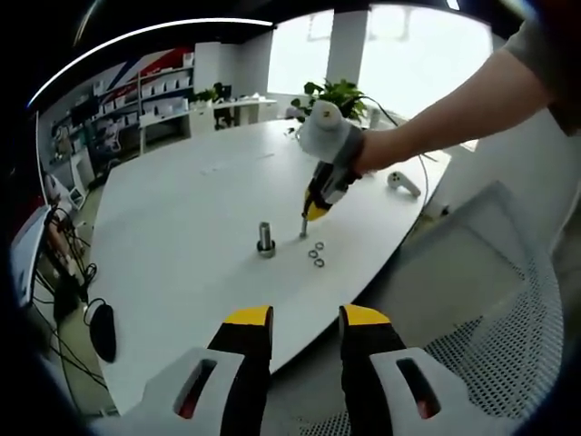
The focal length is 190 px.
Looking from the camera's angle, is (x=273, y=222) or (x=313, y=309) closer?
(x=313, y=309)

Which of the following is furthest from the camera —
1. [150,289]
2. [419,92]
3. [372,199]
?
[419,92]

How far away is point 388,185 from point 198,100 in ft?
11.57

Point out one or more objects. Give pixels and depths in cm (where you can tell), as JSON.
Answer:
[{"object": "loose washers", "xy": [319, 262], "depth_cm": 35.2}, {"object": "potted plant", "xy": [333, 98], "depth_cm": 86.1}, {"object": "stud", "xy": [264, 240], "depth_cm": 32.9}, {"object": "mesh chair", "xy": [490, 318]}, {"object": "thin upright bolt", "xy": [303, 226], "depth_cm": 38.0}]

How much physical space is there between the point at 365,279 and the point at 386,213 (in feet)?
0.78

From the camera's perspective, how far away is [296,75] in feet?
9.85

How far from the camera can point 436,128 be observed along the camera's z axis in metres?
0.18

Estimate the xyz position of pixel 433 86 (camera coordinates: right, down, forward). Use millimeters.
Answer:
(1667, -1740, 1581)

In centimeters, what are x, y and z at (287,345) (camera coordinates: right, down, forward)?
(-2.3, 17.3, 23.0)

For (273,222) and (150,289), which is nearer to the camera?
(150,289)

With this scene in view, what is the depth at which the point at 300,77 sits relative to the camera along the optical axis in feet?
9.75

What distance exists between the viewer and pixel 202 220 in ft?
1.34

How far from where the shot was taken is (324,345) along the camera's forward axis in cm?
23.8

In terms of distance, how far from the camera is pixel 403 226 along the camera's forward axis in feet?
1.51

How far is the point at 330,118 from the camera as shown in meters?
0.20

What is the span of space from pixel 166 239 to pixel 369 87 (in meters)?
3.02

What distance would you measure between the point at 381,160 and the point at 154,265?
44.3 centimetres

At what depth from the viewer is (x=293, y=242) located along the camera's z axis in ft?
1.26
